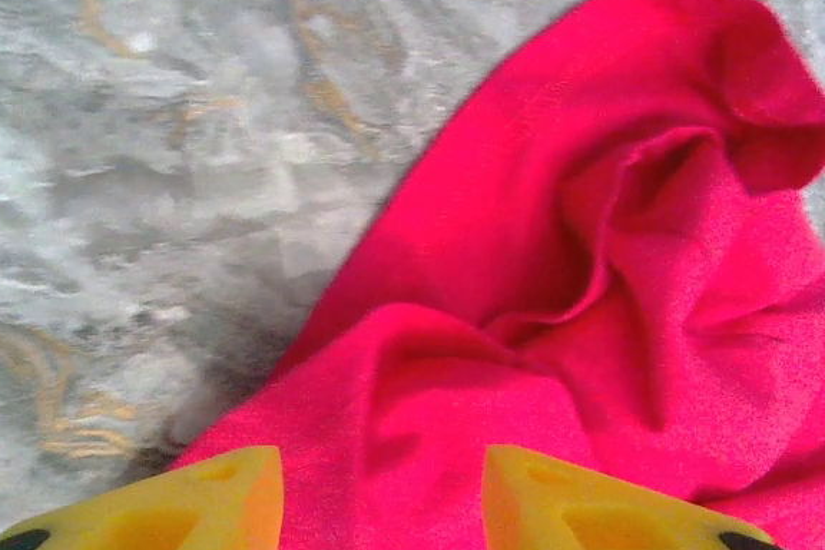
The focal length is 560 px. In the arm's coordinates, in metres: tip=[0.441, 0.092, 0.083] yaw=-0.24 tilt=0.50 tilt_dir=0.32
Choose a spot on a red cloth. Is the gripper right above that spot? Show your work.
Red cloth: at (587, 285)
Where the gripper would land: (279, 354)
Error right in the picture ~ 0.085 m
Error up in the picture ~ 0.016 m
Picture right, in the arm's axes = (cos(yaw), sin(yaw)) = (cos(-0.24), sin(-0.24)) = (0.971, -0.238)
Picture up, in the arm's axes = (-sin(yaw), cos(yaw)) = (0.238, 0.971)
Move = error right * picture right + error up * picture up = 0.085 * (0.971, -0.238) + 0.016 * (0.238, 0.971) = (0.086, -0.005) m
Target = tip + move = (0.441, 0.092) + (0.086, -0.005) = (0.527, 0.087) m
Length of the move = sqrt(0.086**2 + (-0.005)**2) = 0.086 m
Lined up (within 0.02 m)? 0.086 >= 0.02, so no
